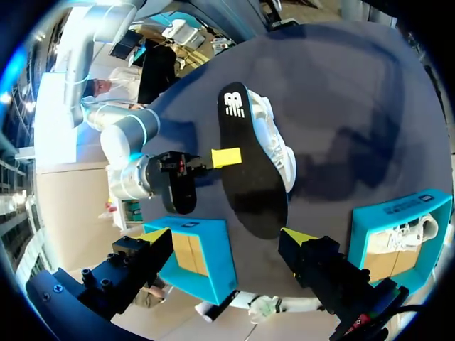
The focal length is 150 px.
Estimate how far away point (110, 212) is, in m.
1.335
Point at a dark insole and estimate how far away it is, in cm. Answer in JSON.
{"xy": [253, 185], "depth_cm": 20.6}
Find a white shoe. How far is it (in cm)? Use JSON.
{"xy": [281, 155], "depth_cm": 32.9}
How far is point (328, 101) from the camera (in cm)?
30.3
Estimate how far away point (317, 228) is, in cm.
34.4
